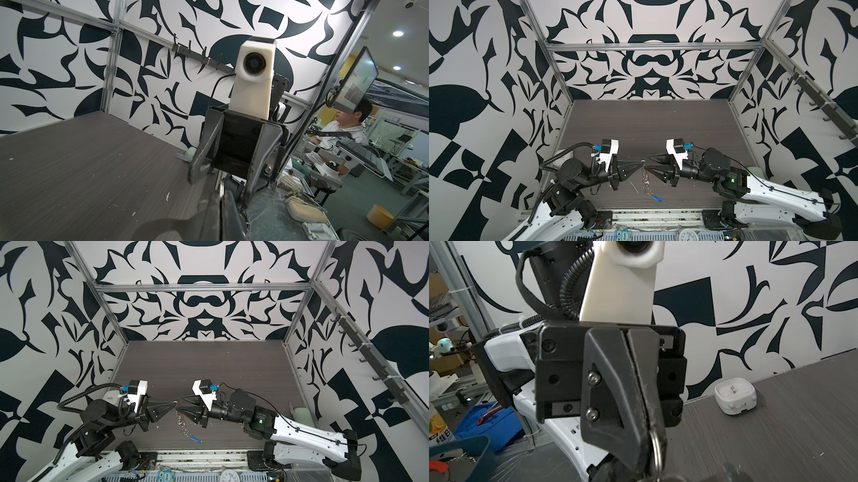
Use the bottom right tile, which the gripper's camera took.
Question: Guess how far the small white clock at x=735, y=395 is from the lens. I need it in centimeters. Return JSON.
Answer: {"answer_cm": 63.3}

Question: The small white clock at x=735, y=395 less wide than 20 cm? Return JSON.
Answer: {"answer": true}

